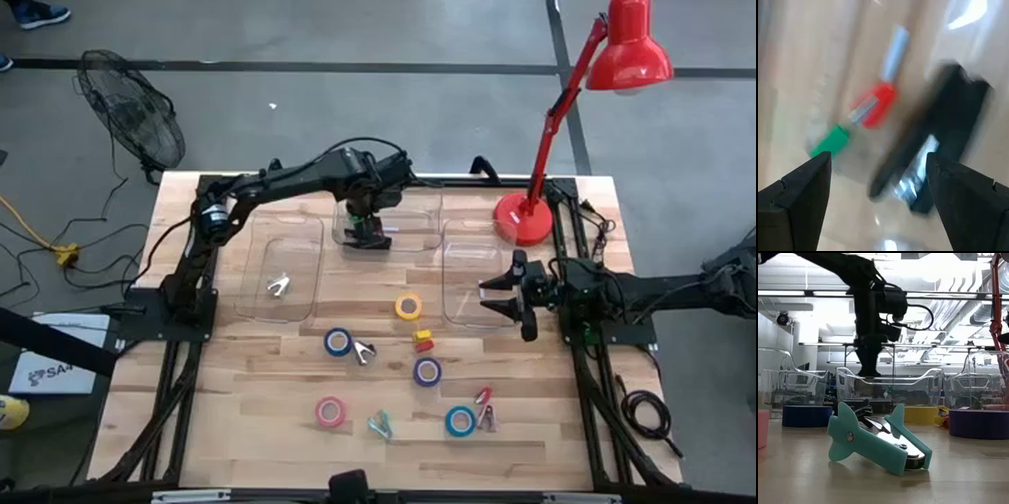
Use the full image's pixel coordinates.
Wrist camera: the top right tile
[request] Robot, is the black stapler located at (934, 136) under 90 millimetres from your finger tips?
A: Yes B: No
[reply] A
